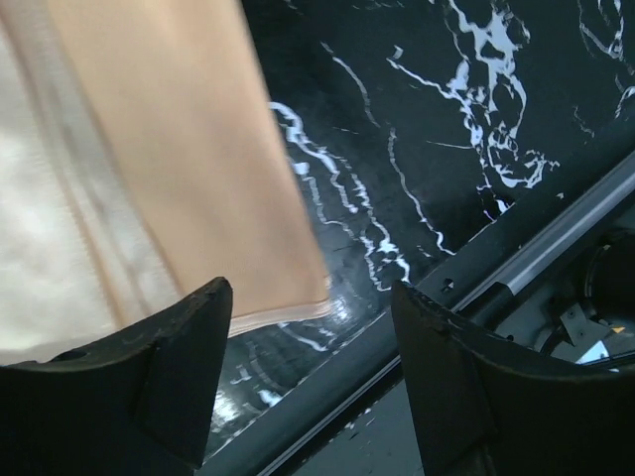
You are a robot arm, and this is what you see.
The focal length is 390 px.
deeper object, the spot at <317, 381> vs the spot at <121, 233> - The spot at <317, 381>
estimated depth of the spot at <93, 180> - 18.5 centimetres
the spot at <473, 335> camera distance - 9.2 centimetres
